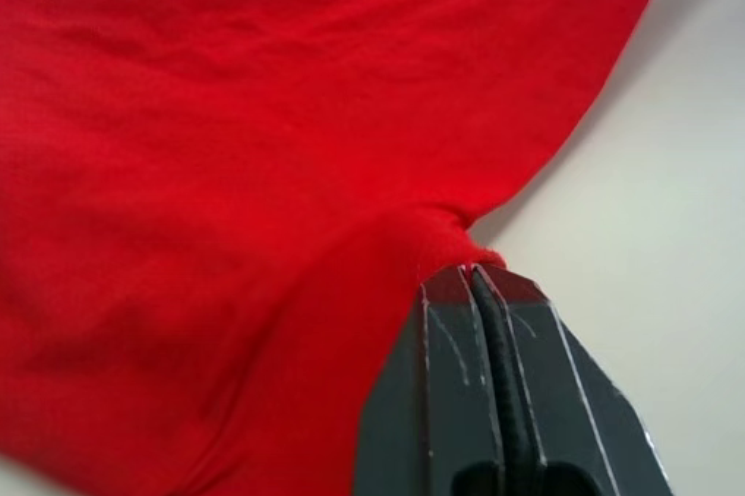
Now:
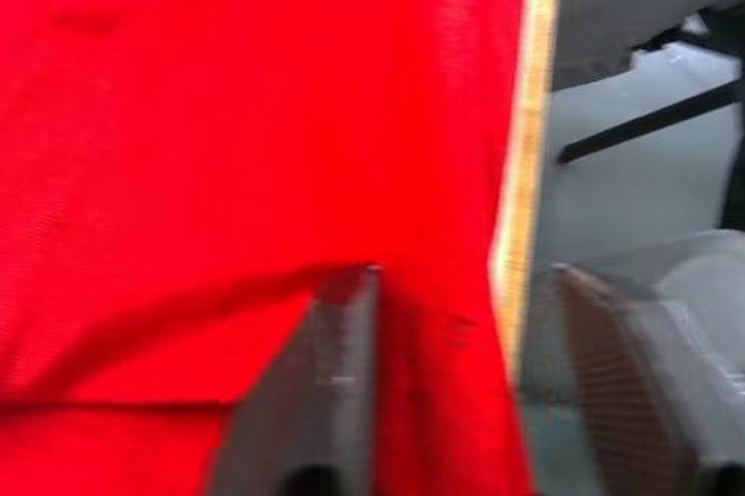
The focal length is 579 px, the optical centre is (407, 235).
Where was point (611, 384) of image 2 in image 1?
on the gripper
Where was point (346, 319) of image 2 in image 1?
moved
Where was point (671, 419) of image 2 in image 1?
on the gripper
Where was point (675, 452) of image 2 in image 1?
on the gripper
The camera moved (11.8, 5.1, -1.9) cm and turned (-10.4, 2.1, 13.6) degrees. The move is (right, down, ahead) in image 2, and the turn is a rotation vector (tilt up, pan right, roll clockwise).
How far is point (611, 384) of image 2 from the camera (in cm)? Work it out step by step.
In image 1: it moves with the camera, so can't triangulate
Depth ≈ 7.8 cm
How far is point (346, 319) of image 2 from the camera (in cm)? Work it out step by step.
In image 1: it moved, so can't triangulate
Depth ≈ 7.7 cm
